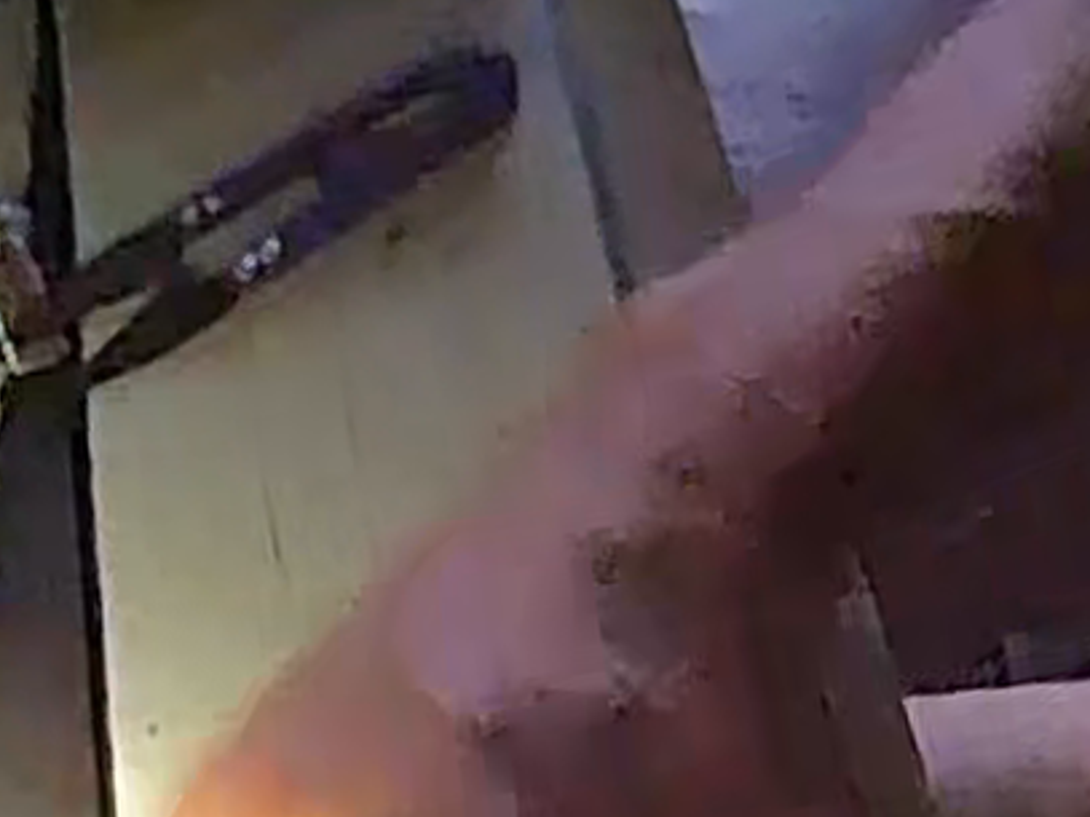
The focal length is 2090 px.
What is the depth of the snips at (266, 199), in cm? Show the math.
Endpoints: (84, 363), (517, 76)
Real size ≈ 9.2 cm
Apparent size = √((517 - 84)² + (363 - 76)²) = 519 px
Distance = focal length × real size / apparent size = 2090 × 9.2 / 519 = 37.0 cm
